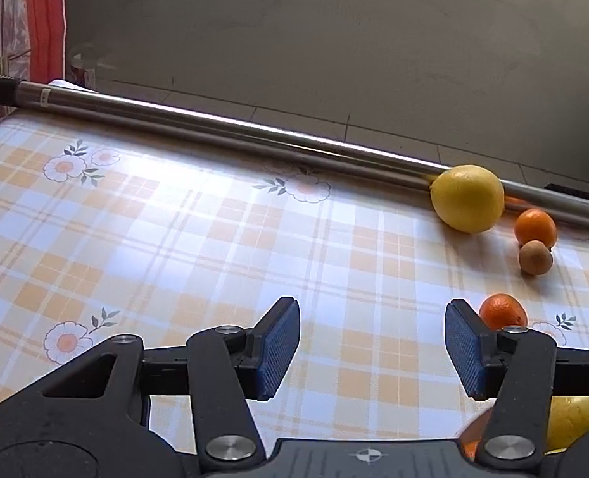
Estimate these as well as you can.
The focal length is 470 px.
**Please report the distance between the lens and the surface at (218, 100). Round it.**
1.47 m

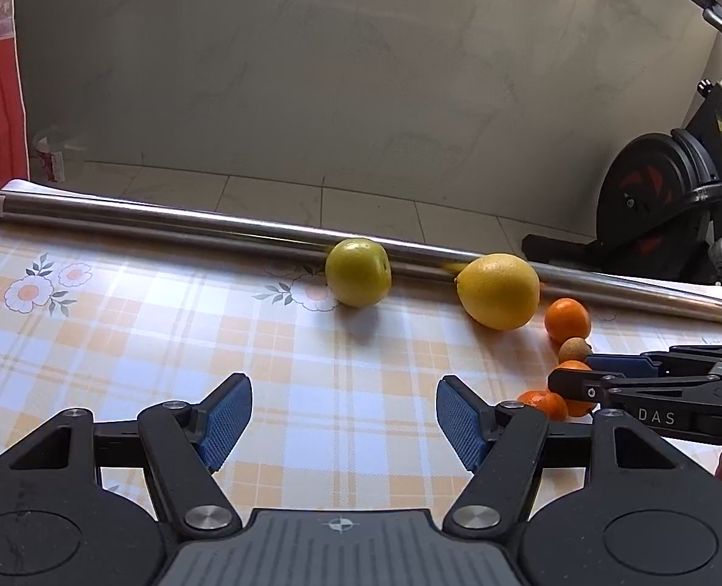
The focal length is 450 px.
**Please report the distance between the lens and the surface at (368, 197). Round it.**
1.42 m

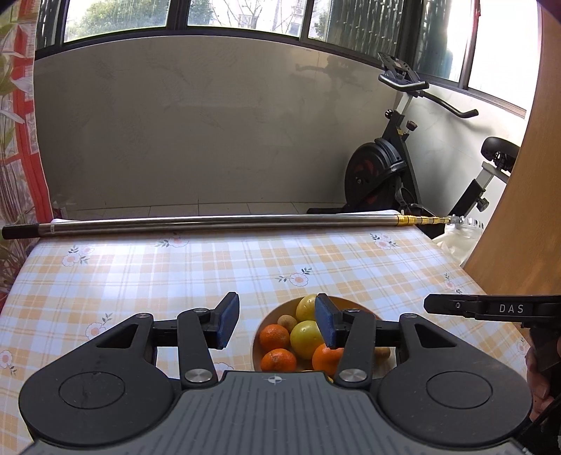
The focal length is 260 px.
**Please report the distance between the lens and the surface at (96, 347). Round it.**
0.06 m

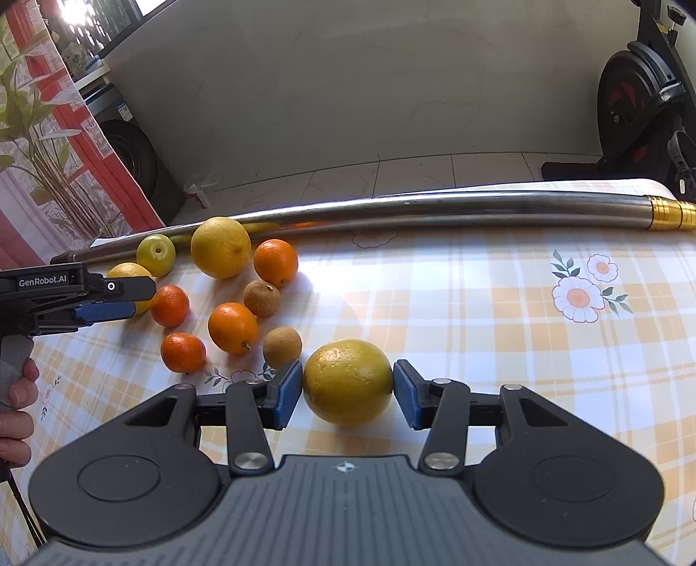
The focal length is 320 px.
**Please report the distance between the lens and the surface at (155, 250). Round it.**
0.31 m

